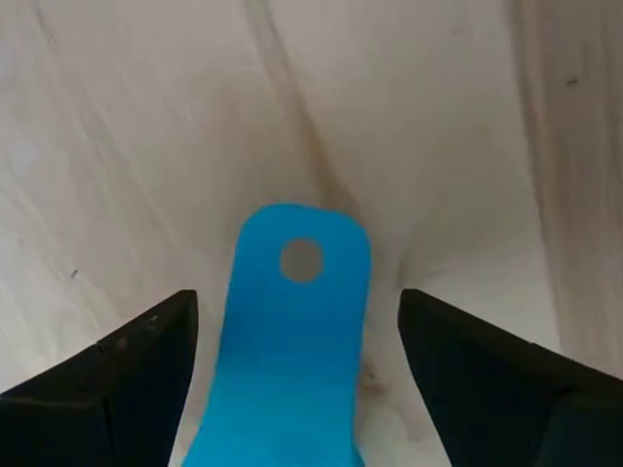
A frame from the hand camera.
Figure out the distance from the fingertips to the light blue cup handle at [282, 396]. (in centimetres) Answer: 2.6
